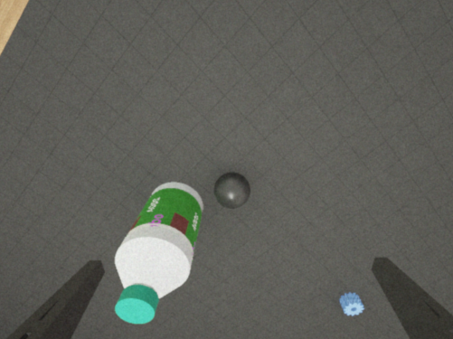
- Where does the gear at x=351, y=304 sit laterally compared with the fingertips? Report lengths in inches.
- 7.1 in right
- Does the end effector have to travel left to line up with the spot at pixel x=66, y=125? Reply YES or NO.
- YES
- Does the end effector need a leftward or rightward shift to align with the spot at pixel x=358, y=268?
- right
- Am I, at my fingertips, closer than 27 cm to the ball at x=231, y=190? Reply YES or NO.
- YES
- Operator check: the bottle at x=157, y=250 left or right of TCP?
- left
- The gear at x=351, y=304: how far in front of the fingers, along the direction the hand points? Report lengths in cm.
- 19.4 cm
